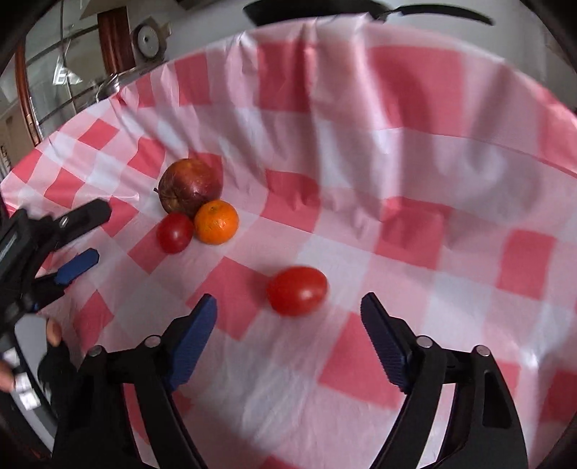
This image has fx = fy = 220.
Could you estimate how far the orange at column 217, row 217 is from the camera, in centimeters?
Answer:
The estimated depth of the orange at column 217, row 217 from the camera is 18.1 centimeters.
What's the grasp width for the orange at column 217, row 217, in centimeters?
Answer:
The span of the orange at column 217, row 217 from edge to edge is 4.0 centimeters.
